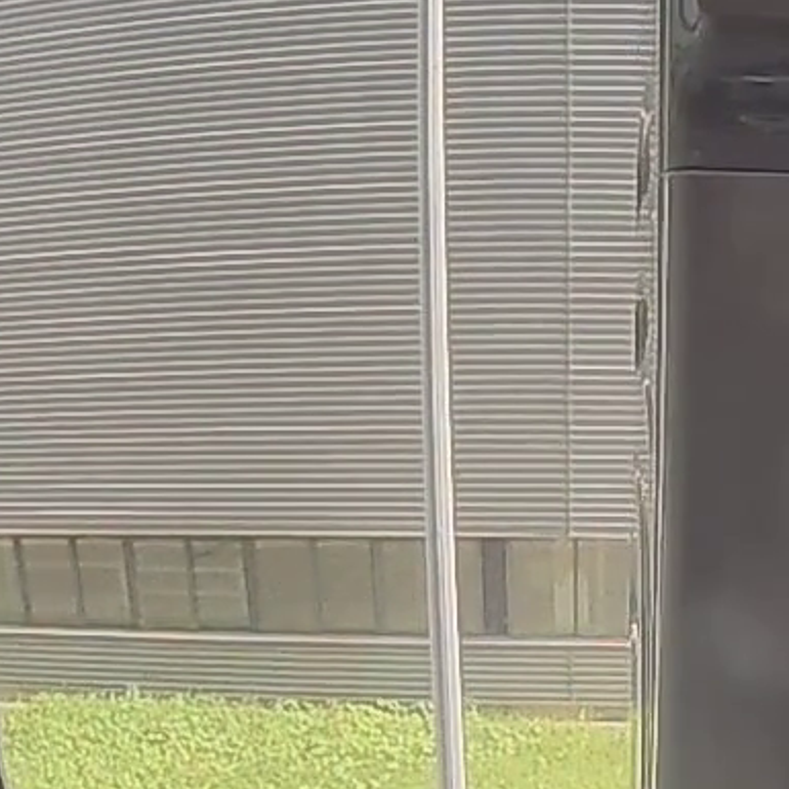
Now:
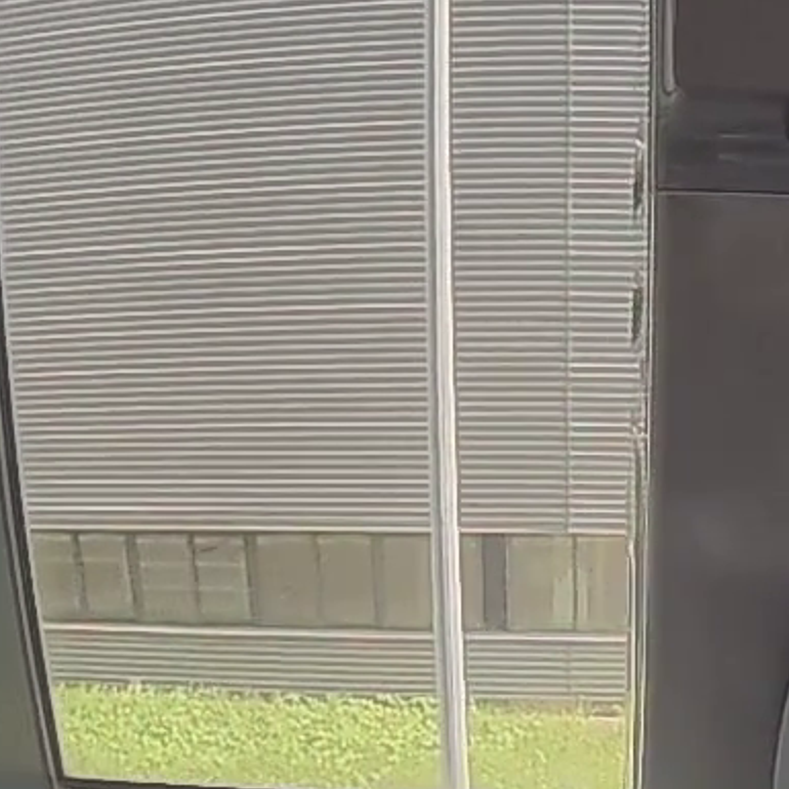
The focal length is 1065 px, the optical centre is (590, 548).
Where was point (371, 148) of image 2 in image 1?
[365, 148]
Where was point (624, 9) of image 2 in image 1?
[625, 2]
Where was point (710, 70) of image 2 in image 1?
out of view
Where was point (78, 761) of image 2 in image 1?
out of view
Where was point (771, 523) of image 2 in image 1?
out of view
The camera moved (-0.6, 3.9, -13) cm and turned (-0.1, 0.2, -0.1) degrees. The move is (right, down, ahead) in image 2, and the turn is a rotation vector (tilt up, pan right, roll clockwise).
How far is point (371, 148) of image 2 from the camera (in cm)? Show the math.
In image 1: (365, 148)
Lens distortion: too large to triangulate
Depth by eye ≈ 104.1 cm
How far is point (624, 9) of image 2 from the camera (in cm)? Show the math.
In image 1: (625, 2)
Lens distortion: too large to triangulate
Depth by eye ≈ 99.1 cm
